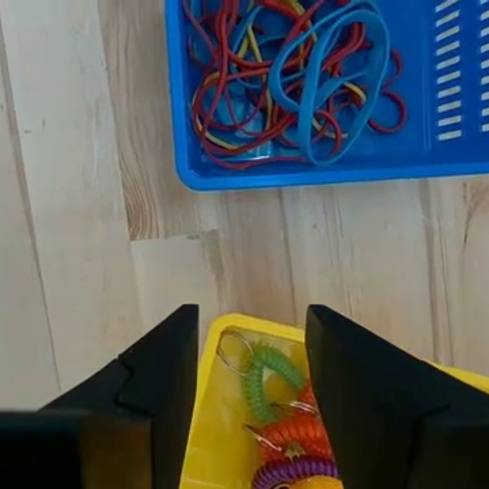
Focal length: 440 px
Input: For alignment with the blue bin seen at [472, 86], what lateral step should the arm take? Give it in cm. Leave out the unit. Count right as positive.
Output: +11
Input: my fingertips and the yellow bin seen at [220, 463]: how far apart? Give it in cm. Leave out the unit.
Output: 15
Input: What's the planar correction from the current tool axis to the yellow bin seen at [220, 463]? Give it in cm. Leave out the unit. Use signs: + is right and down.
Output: -1, +13
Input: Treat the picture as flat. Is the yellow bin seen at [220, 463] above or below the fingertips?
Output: below
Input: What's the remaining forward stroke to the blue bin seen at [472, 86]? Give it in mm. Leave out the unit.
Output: 124
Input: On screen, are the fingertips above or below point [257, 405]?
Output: above
